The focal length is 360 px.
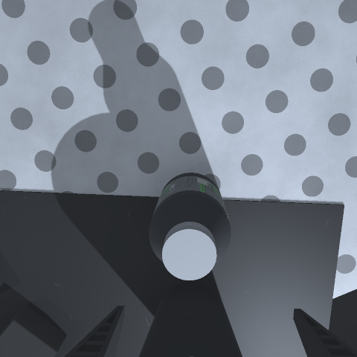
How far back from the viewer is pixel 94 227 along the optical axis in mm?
312

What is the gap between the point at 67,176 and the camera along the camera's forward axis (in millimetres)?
307

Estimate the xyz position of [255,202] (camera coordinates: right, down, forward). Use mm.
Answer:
(65, 20, 302)

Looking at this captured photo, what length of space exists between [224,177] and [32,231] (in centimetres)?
17.0

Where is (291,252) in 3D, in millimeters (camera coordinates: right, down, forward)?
(97, 64, 309)

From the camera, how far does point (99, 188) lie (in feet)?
1.009

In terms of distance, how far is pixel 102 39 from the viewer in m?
0.284

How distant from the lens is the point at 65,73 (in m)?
0.290

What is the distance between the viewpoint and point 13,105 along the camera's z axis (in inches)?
11.70

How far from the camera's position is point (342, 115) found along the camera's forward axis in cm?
28.7

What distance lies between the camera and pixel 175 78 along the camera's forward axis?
11.31 inches

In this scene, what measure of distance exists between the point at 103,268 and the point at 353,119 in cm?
24.3
